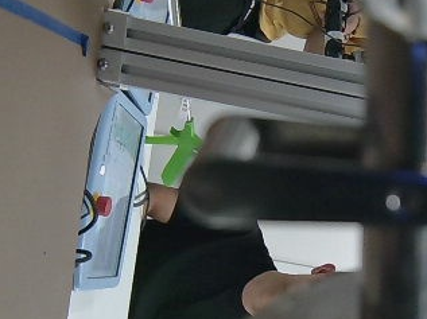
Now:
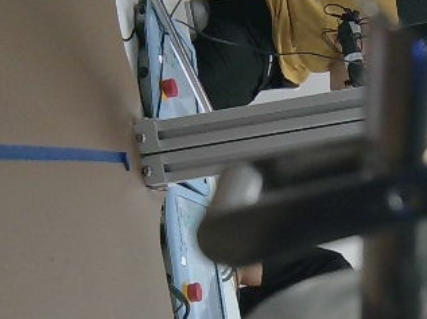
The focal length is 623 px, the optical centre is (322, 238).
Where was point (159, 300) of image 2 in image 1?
[70, 200]
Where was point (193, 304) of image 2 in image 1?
[98, 217]
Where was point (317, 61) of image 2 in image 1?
[298, 24]
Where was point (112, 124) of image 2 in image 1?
[83, 2]
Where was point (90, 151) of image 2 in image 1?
[53, 20]
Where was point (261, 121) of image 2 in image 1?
[238, 58]
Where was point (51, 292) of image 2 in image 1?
out of view
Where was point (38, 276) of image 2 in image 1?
out of view
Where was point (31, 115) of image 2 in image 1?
out of view
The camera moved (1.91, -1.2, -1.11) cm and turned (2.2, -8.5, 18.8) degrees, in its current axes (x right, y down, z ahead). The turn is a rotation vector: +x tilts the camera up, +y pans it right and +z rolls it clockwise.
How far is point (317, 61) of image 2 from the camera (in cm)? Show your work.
Same point in image 1: (298, 24)
Lens distortion: small
Corrected for the turn = (298, 24) rotated by (-2.2, 8.5, -18.8) degrees = (326, 54)
Parallax in x = 326 - 317 = 9 px, too small to triangulate
Depth by eye ≈ 163.1 cm
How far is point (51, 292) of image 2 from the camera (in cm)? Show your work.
Same point in image 1: out of view, so can't triangulate
Depth by eye ≈ 42.8 cm
